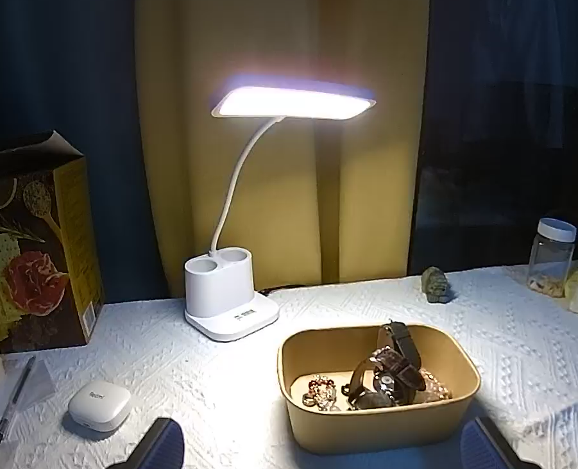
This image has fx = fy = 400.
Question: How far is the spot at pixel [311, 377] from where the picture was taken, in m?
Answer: 0.364 m

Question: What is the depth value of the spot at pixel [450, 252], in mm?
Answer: 640 mm

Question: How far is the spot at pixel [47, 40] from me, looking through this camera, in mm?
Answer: 418 mm

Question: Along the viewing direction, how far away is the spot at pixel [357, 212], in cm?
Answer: 55.1 cm

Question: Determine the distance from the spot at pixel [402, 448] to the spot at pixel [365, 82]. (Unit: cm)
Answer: 41.8 cm

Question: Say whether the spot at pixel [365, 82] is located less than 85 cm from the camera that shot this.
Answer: yes

